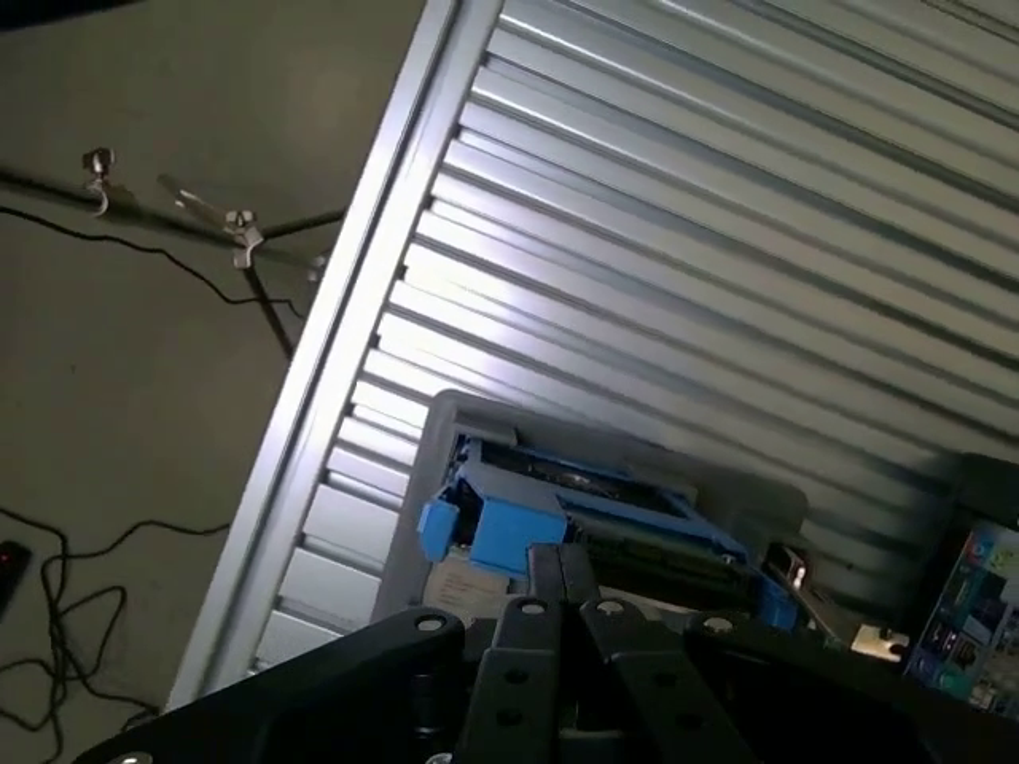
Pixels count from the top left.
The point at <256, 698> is 0.266 meters above the table.
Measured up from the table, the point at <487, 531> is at 0.163 meters.
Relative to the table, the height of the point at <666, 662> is 0.260 meters.
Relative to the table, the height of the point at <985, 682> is 0.059 meters.
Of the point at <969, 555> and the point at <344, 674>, the point at <969, 555> is lower.
